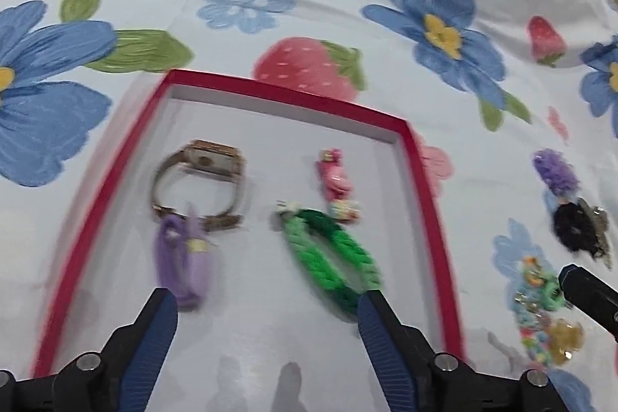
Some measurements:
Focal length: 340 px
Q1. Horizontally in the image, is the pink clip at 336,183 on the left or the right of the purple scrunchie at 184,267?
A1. Right

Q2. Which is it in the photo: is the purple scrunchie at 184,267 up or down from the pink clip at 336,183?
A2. Down

